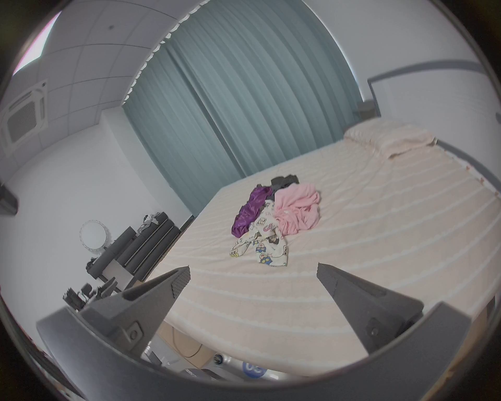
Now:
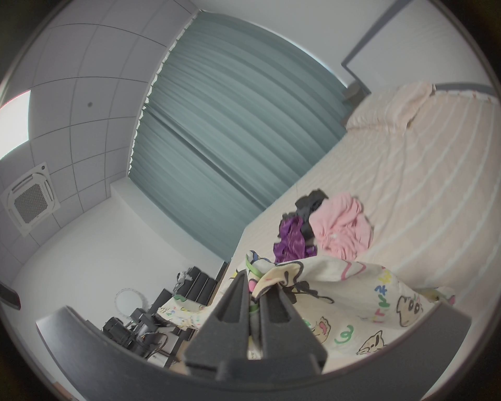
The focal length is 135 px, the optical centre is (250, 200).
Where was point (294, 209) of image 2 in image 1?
[269, 184]
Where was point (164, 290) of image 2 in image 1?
[130, 227]
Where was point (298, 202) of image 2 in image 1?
[274, 179]
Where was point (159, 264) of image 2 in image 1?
[130, 202]
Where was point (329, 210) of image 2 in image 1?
[293, 192]
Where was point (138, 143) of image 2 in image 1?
[143, 76]
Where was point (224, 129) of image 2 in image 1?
[233, 89]
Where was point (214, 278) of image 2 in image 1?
[179, 228]
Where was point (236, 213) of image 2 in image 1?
[217, 172]
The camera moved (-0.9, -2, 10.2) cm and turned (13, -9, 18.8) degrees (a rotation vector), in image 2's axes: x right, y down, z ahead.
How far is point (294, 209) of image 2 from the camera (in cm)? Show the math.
Same point in image 1: (269, 184)
Lens distortion: small
Without the rotation = (269, 184) rotated by (-13, 9, -18.8) degrees = (289, 205)
Shift in x = 289 − 294 = -5 px, too small to triangulate
Estimated depth ≈ 89.9 cm
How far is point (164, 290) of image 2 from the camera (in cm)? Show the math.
Same point in image 1: (130, 227)
Lens distortion: too large to triangulate
Estimated depth ≈ 163.2 cm
